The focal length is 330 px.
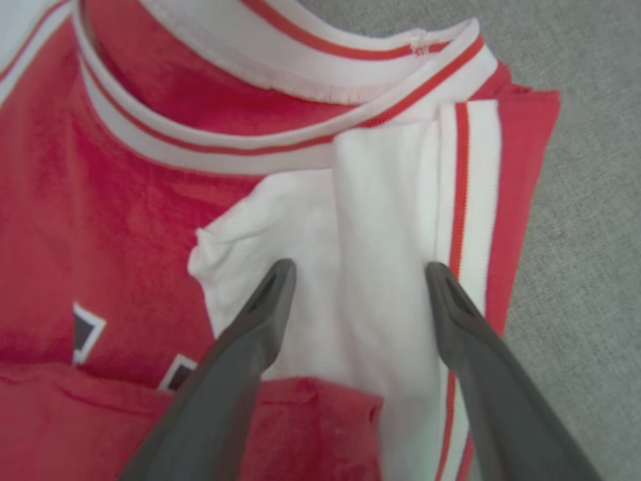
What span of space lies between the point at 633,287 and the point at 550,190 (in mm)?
46

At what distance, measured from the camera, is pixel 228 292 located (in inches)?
3.93

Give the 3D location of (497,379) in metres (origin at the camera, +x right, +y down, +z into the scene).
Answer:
(0.036, 0.029, 0.064)

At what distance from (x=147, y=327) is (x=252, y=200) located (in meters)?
0.049

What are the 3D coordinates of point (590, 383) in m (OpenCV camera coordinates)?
(0.091, 0.049, 0.101)

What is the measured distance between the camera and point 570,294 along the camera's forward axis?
0.342ft

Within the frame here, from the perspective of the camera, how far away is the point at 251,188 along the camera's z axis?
0.101 metres

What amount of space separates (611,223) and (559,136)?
36 millimetres

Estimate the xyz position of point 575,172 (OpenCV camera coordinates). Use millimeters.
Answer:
(92, -24, 109)

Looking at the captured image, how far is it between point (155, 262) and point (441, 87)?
103 mm

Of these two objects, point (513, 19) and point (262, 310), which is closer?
point (262, 310)

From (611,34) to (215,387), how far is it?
182 mm

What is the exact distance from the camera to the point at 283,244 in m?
0.101

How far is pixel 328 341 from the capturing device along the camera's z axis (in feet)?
0.321

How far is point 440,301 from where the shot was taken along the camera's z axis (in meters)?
0.085

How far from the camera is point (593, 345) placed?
0.336ft

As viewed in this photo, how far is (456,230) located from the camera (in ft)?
0.318

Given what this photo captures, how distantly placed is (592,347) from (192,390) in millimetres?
124

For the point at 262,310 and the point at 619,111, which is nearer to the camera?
the point at 262,310

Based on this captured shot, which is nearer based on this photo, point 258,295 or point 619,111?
point 258,295

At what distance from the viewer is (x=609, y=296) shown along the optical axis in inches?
4.09
